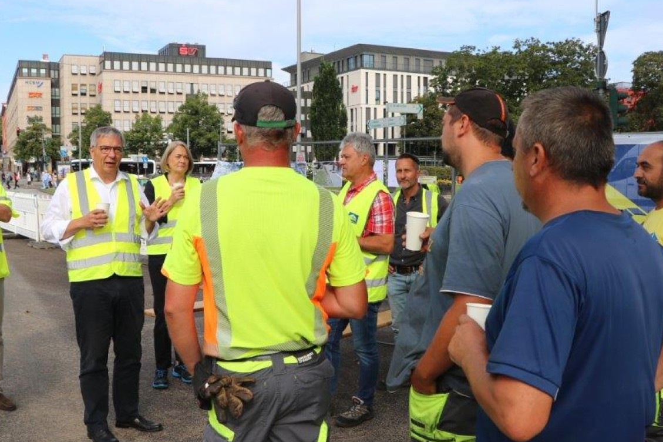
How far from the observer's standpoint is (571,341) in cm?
149

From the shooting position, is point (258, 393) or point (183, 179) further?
point (183, 179)

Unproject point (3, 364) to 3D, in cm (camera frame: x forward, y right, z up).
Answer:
(597, -305, -133)

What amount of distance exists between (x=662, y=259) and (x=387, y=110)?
381 inches

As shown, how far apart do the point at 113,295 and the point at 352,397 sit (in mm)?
2125

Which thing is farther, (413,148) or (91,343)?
(413,148)

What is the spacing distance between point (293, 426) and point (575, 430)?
1152 mm

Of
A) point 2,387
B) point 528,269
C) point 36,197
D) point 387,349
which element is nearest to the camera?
point 528,269

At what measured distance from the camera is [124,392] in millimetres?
4825

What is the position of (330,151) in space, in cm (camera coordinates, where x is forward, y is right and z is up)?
(2048, -4, 220)

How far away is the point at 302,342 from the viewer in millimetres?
2456

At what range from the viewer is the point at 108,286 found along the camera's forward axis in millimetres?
4585

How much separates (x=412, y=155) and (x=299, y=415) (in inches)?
172

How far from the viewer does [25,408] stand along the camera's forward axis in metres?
5.24

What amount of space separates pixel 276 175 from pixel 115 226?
265cm

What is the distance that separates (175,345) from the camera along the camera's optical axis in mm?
2599

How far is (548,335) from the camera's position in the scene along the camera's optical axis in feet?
4.78

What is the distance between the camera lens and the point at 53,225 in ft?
15.1

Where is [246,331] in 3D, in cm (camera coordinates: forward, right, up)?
(236, -31, -40)

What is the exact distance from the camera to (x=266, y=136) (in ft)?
8.08

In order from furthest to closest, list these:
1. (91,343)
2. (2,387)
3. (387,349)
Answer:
(387,349) > (2,387) > (91,343)

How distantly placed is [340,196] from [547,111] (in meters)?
3.78

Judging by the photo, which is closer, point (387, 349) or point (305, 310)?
point (305, 310)
